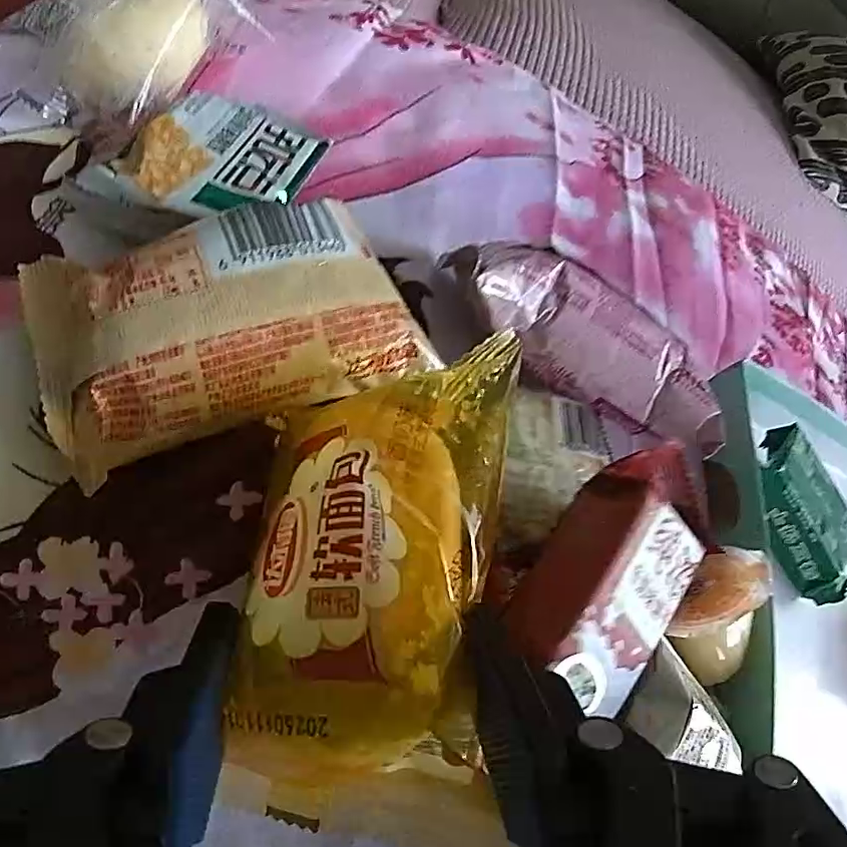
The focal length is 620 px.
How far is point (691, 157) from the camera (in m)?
0.354
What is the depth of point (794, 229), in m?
0.382
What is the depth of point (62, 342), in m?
0.132
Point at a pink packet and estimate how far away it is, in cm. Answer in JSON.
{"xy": [590, 341], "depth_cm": 16.8}
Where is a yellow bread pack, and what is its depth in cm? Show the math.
Position in the image: (385, 485)
Edge pixels: (261, 541), (486, 571)
Apparent span = √((486 - 261)² + (571 - 541)²) = 227 px
Actual span ≈ 4.2 cm
Depth = focal length · actual span / apparent span = 620 · 4.2 / 227 = 11.5 cm
